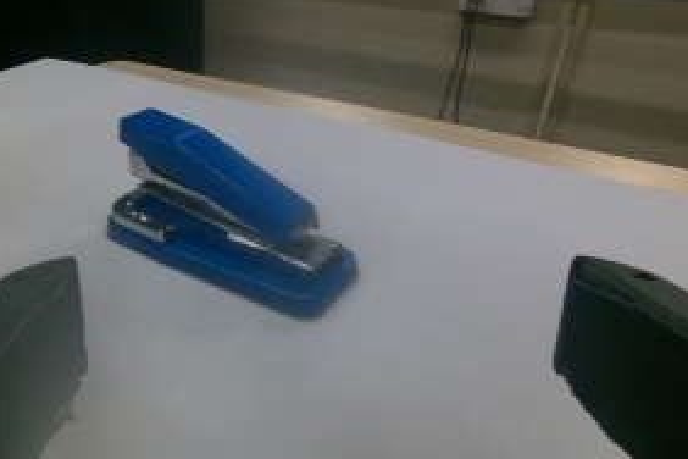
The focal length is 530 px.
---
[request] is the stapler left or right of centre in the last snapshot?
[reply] Left.
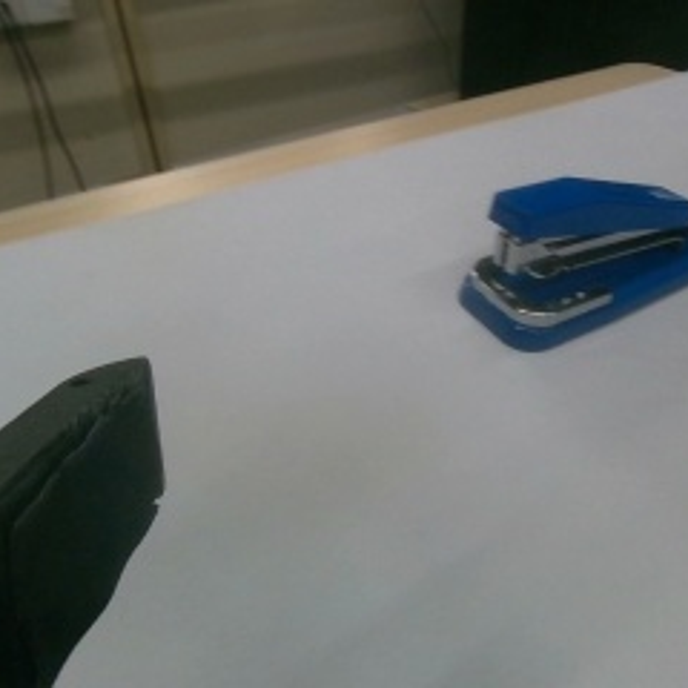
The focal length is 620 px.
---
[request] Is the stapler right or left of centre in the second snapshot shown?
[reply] Right.
